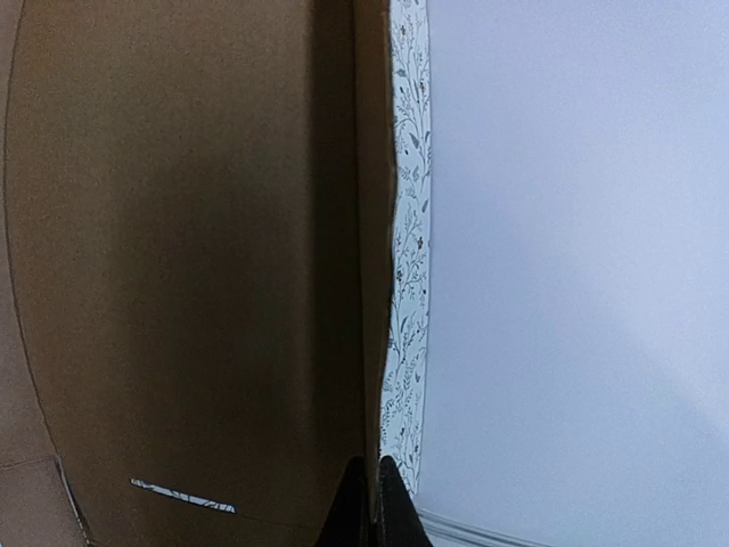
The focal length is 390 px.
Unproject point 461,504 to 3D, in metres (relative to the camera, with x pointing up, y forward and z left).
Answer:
(-0.445, 0.638, -0.183)

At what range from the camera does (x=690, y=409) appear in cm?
41.0

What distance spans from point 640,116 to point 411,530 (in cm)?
56.5

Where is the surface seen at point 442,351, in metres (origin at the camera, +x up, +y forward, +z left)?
(-0.131, 0.621, -0.125)

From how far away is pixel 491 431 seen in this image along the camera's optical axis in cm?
59.1

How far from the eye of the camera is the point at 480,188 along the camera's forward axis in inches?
21.71

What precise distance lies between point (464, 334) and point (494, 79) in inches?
15.64

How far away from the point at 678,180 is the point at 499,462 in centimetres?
52.5

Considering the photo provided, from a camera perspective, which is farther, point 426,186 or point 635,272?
point 426,186

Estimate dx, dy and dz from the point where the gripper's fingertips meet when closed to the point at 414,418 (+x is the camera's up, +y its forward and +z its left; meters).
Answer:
(-0.196, 0.529, -0.079)

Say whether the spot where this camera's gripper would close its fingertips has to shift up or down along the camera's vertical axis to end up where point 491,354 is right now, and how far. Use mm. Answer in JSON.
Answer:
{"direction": "down", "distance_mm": 77}

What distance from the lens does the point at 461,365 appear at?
60.6 cm

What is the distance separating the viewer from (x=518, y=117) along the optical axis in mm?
502

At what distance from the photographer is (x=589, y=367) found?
1.625 feet

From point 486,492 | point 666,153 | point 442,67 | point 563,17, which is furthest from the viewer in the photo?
point 486,492

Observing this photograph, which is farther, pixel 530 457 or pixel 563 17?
pixel 530 457

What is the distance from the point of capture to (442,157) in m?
0.574

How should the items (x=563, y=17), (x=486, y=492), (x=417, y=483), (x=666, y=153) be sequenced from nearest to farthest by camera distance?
(x=666, y=153), (x=563, y=17), (x=486, y=492), (x=417, y=483)

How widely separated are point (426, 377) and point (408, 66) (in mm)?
496

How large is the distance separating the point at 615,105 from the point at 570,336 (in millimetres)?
336

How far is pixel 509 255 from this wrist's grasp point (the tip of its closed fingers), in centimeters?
50.1

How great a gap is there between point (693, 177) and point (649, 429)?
0.371 metres

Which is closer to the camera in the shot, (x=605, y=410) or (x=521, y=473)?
(x=605, y=410)

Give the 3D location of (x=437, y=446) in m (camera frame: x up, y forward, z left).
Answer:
(-0.316, 0.650, -0.130)

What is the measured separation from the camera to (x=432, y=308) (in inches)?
24.45

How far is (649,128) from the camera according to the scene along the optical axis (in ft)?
1.327
